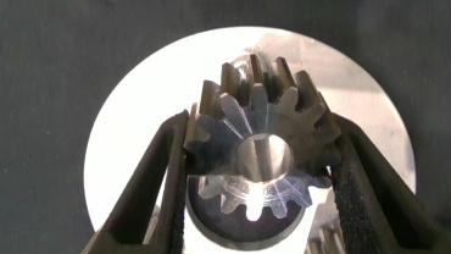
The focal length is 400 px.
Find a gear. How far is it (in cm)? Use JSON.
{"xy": [263, 131], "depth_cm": 10.4}
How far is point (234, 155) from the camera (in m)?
0.108
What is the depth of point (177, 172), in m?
0.094
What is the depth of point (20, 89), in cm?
16.7
